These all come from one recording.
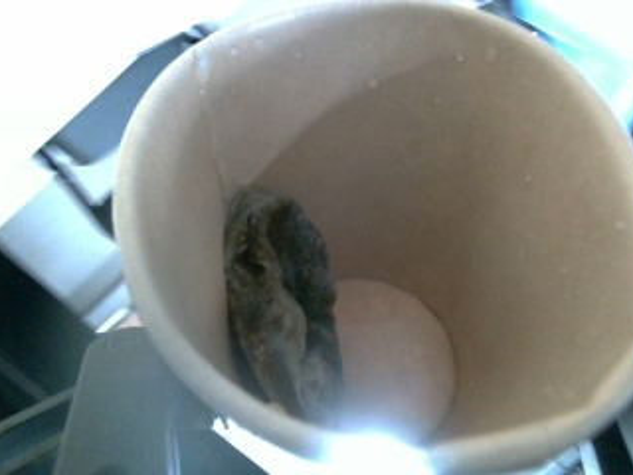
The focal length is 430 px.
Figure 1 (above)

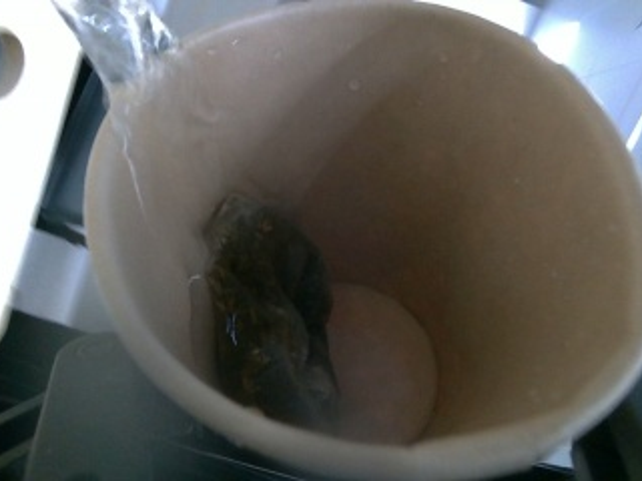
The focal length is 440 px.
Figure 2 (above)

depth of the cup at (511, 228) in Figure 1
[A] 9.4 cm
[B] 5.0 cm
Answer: A
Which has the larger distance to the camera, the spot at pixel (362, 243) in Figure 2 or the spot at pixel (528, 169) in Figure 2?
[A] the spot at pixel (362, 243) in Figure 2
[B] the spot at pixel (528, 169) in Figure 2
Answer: A
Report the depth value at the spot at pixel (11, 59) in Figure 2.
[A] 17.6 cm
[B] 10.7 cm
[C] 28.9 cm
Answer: C
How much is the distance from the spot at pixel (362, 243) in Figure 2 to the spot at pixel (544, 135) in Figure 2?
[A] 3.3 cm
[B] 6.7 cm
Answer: B
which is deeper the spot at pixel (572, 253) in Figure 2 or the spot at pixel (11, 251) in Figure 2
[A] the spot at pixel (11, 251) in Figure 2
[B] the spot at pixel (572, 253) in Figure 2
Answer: A
